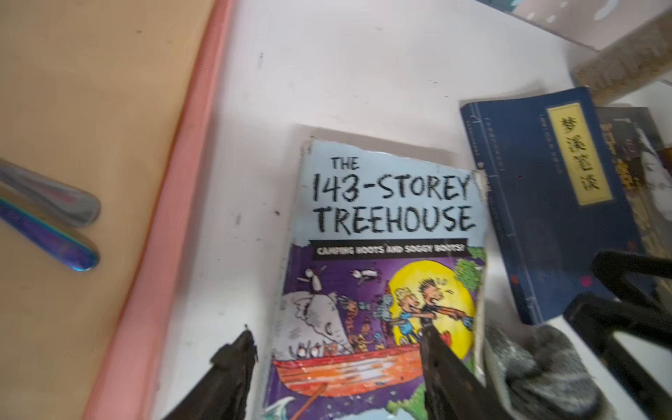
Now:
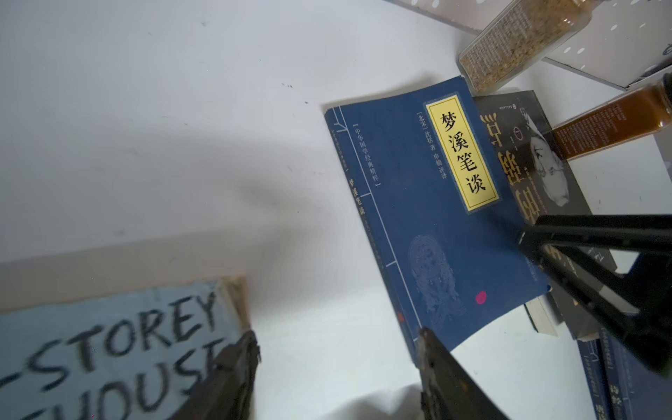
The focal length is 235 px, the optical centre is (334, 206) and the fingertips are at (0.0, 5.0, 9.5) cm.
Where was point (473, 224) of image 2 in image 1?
[585, 217]
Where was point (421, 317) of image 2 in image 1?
[533, 284]
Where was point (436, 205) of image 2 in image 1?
[552, 196]
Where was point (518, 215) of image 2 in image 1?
[629, 217]
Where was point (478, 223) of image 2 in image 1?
[590, 218]
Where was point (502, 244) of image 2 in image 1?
[610, 240]
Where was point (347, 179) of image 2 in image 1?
[475, 160]
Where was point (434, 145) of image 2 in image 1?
[553, 144]
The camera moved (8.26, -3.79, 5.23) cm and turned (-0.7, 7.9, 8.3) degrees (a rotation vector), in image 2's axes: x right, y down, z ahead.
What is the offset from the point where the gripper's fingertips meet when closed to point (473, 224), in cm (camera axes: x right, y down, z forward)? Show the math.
In image 1: (585, 217)
Lens distortion: small
With the camera's turn undone = (585, 217) rotated by (0.7, -7.9, -8.3) degrees = (523, 183)
Parallax in x = 523 - 473 = 50 px
Pixels from centre = 523 - 334 = 189 px
Depth = (focal length × move right - pixels from centre × move ahead) / parallax = (235 × 8.26 - 189 × 5.23) / 50 = (1941.1 - 988.47) / 50 = 952.63 / 50 = 19.1 cm
Right of the camera = (x - centre x) × depth / focal length = (473 - 334) × 19.1 / 235 = 11.3 cm
Down from the camera = (y - centre y) × depth / focal length = (224 - 206) × 19.1 / 235 = 1.5 cm
From the fingertips = (right, down, depth) - fingertips = (11.3, 1.5, 19.1) - (0.0, 5.0, 9.5) = (11.3, -3.5, 9.6) cm
Is that point where the fingertips would close? no
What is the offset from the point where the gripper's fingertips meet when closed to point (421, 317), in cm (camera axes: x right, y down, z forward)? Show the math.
In image 1: (533, 284)
Lens distortion: small
With the camera's turn undone = (533, 284) rotated by (0.7, -7.9, -8.3) degrees = (490, 249)
Parallax in x = 490 - 421 = 69 px
Pixels from centre = 490 - 334 = 156 px
Depth = (focal length × move right - pixels from centre × move ahead) / parallax = (235 × 8.26 - 156 × 5.23) / 69 = (1941.1 - 815.88) / 69 = 1125.22 / 69 = 16.3 cm
Right of the camera ≈ 6.0 cm
Down from the camera ≈ 7.2 cm
From the fingertips = (right, down, depth) - fingertips = (6.0, 7.2, 16.3) - (0.0, 5.0, 9.5) = (6.0, 2.2, 6.8) cm
Is that point where the fingertips would close? no
